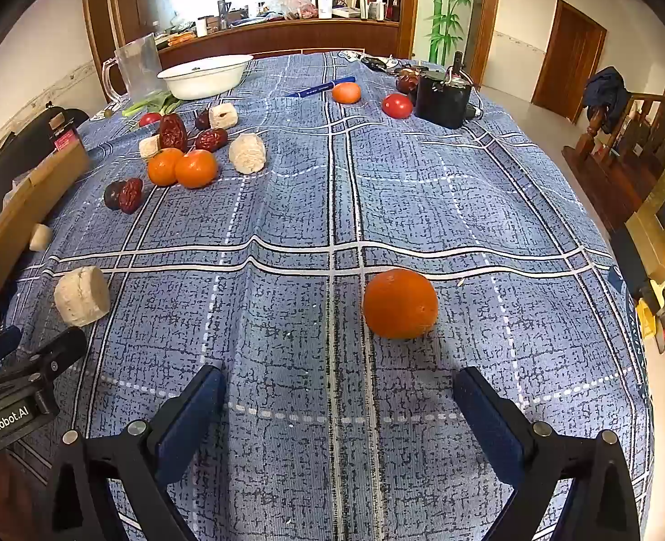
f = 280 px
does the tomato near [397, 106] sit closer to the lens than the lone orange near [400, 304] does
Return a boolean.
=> false
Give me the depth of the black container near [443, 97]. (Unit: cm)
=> 22.3
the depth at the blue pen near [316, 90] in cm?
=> 30.9
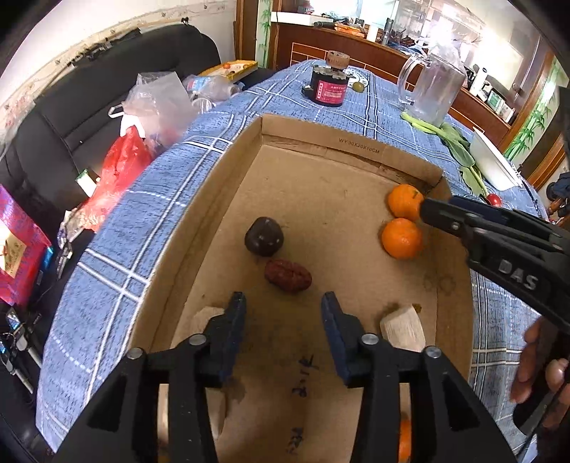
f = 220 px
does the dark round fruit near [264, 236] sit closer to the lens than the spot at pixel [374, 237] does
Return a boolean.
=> true
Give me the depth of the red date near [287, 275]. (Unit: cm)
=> 13.4
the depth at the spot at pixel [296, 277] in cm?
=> 13.4
